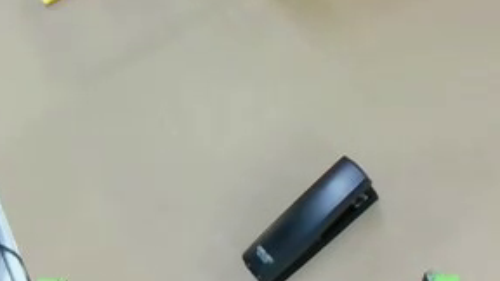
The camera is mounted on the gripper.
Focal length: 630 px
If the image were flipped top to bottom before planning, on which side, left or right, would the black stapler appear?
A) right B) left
A
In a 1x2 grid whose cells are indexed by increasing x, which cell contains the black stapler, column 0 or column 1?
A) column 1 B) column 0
A
